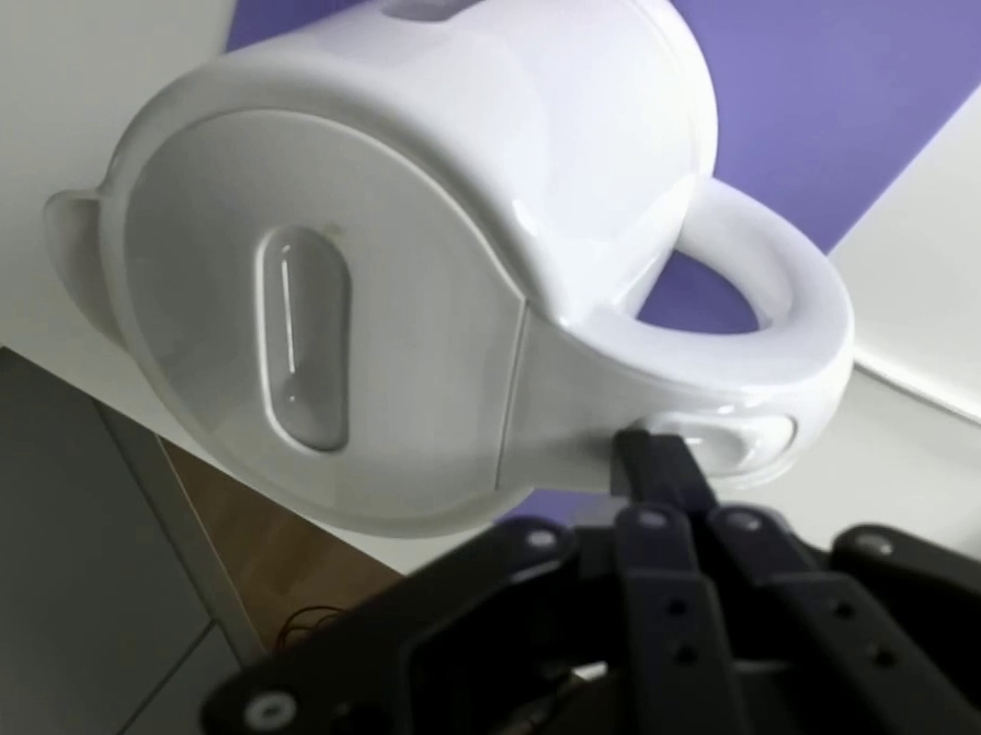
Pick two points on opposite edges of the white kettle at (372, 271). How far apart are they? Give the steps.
Real span: about 20.4 cm
Edges: (87, 315), (769, 211)
Span in pixels = sqrt((769 - 87)^2 + (315 - 211)^2) = 690 px
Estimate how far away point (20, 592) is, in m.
1.467
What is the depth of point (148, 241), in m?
0.185
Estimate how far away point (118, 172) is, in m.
0.179
